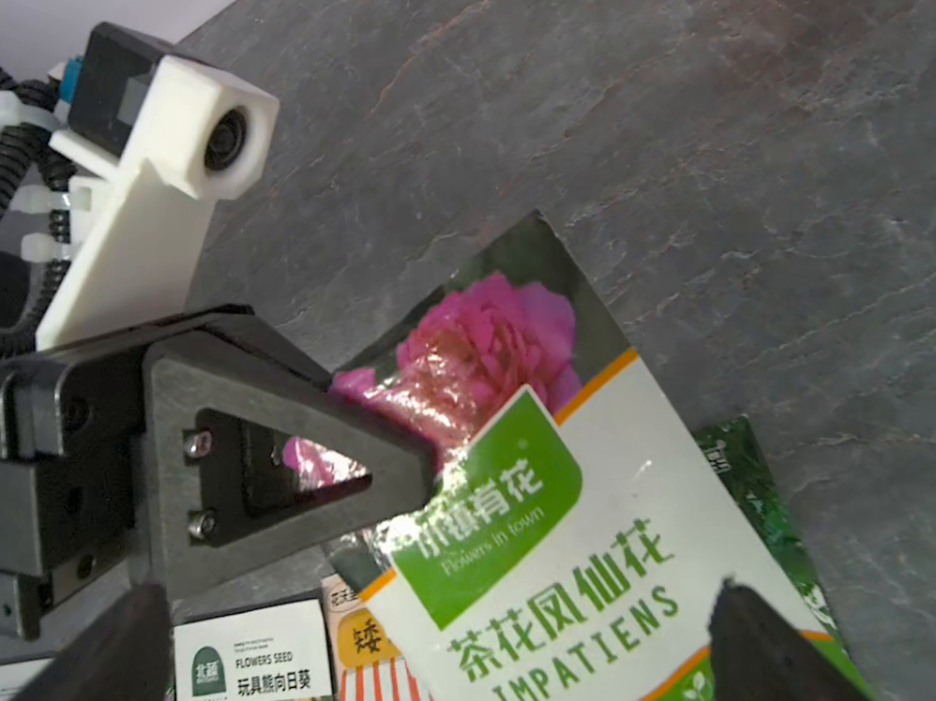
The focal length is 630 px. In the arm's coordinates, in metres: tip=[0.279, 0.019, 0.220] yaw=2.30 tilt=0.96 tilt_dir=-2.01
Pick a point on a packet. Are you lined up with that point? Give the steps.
Packet: at (544, 587)
Spot straight below the gripper: (676, 579)
Offset right in the image ≈ -0.007 m
Offset up in the image ≈ 0.002 m
Image right, in the arm's axes = (cos(yaw), sin(yaw)) = (cos(2.30), sin(2.30)) = (-0.666, 0.746)
Image up, in the arm's axes = (-sin(yaw), cos(yaw)) = (-0.746, -0.666)
Move = offset right * image right + offset up * image up = -0.007 * (-0.666, 0.746) + 0.002 * (-0.746, -0.666) = (0.003, -0.007) m
Goal = tip + move = (0.279, 0.019) + (0.003, -0.007) = (0.282, 0.012) m
Distance to move = sqrt(0.003^2 + (-0.007)^2) = 0.008 m
Lined up (within 0.02 m)? 0.008 < 0.02, so yes
